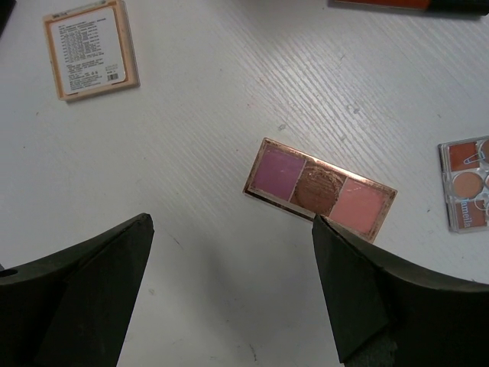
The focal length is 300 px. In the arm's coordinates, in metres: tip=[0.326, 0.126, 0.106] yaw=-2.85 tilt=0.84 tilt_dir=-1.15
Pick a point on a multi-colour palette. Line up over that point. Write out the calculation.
Multi-colour palette: at (289, 179)
Spot straight below the gripper: (254, 202)
Gap right in the picture ≈ 0.028 m
Gap up in the picture ≈ 0.019 m
Picture right, in the arm's axes = (cos(yaw), sin(yaw)) = (cos(-2.85), sin(-2.85)) = (-0.958, -0.287)
Picture up, in the arm's axes = (-sin(yaw), cos(yaw)) = (0.287, -0.958)
Move = gap right × picture right + gap up × picture up = 0.028 × (-0.958, -0.287) + 0.019 × (0.287, -0.958) = (-0.021, -0.026) m
Target = tip + move = (0.326, 0.126) + (-0.021, -0.026) = (0.305, 0.100) m
Distance to move = √((-0.021)² + (-0.026)²) = 0.033 m
Lined up to begin with (within 0.02 m)? 0.033 ≥ 0.02, so no
